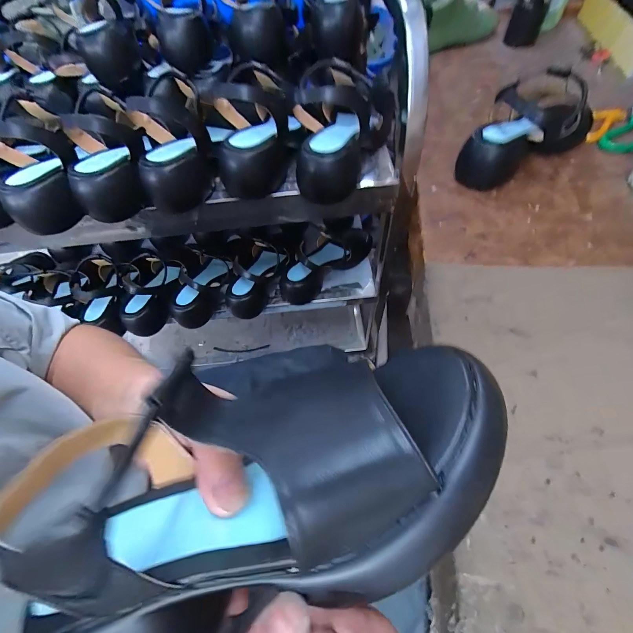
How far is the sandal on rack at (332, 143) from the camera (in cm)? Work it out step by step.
Endpoints: (332, 58), (333, 203)
Real size ~ 19.4 cm
Apparent size = sqrt((333 - 332)**2 + (203 - 58)**2) = 145 px
Focal length ~ 310 px
Depth = focal length * real size / apparent size = 310 * 19.4 / 145 = 41.5 cm
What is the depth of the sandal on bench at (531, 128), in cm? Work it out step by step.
Endpoints: (456, 159), (588, 92)
Real size ~ 21.6 cm
Apparent size = sqrt((588 - 456)**2 + (159 - 92)**2) = 148 px
Depth = focal length * real size / apparent size = 310 * 21.6 / 148 = 45.2 cm
